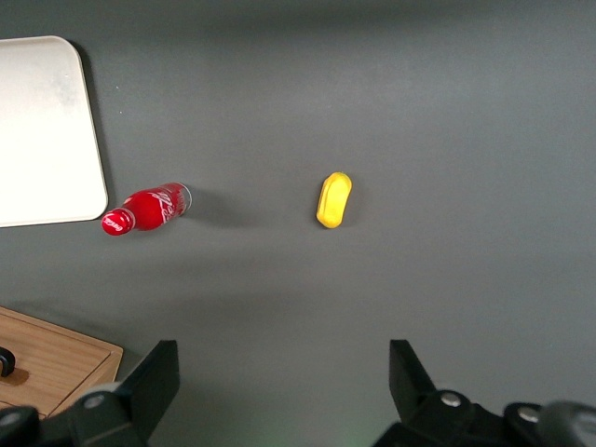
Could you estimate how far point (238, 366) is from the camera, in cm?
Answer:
about 62.4 centimeters
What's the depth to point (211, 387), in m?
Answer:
about 0.633 meters
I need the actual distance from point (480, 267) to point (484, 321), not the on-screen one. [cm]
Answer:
about 9.9 centimeters
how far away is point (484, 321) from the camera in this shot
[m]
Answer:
about 0.610 meters
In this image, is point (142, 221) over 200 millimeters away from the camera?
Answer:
yes
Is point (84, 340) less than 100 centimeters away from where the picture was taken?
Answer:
yes
